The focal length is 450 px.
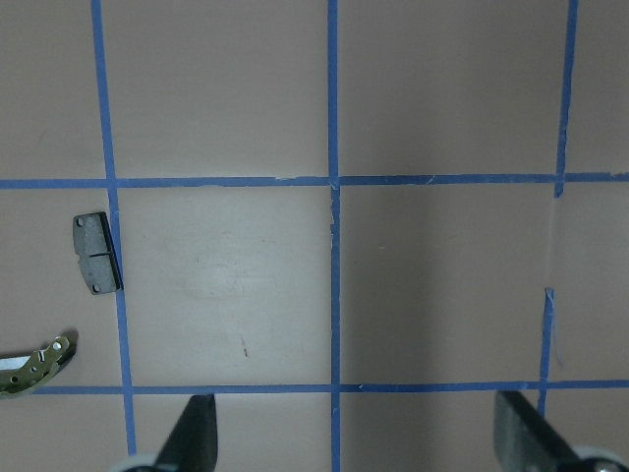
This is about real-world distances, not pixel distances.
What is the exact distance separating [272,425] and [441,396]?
0.656 feet

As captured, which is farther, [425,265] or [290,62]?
[425,265]

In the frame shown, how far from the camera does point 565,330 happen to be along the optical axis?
1.697ft

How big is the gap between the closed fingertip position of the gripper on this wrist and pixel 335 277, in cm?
34.4

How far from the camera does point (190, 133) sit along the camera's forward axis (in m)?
0.477

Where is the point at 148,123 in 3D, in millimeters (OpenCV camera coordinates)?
(-178, -117, 475)

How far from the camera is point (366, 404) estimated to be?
1.736 feet

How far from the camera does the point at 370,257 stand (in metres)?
0.501

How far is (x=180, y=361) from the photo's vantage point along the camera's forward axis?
0.518 meters

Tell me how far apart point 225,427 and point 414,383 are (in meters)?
0.226

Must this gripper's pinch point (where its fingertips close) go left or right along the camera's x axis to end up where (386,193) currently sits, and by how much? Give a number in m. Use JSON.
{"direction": "right", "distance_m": 0.061}

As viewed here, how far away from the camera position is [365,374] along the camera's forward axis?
523mm

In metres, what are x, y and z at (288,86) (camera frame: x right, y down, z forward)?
(-0.031, -0.154, 0.470)

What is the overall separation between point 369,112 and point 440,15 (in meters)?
0.120

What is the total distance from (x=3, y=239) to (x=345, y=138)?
387 mm

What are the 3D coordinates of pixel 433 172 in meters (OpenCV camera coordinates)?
(0.123, -0.067, 0.487)

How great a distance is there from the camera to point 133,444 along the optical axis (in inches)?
21.05

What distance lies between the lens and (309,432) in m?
0.533

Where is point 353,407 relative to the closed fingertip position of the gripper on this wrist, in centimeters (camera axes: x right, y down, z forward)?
(2.8, 14.2, 36.9)

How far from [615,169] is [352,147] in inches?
11.22

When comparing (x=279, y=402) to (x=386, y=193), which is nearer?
(x=386, y=193)

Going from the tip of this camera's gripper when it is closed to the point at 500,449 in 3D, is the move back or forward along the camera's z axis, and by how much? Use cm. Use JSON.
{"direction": "back", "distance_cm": 2.0}

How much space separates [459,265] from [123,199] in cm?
37.3

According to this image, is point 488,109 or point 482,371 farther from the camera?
point 482,371

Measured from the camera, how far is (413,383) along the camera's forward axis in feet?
1.724
